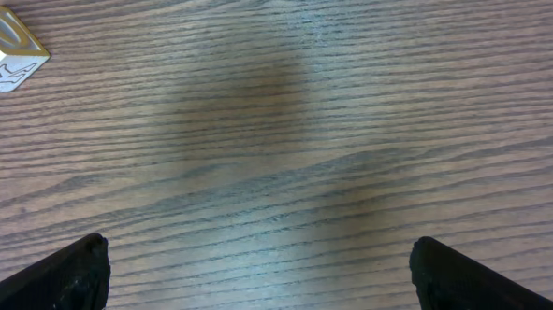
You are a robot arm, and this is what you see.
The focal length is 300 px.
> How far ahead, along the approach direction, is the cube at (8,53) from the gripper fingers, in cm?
6.2 cm
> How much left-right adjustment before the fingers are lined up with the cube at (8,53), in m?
0.113 m to the left
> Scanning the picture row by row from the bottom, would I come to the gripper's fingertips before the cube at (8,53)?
yes
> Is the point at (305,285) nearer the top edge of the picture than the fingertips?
no
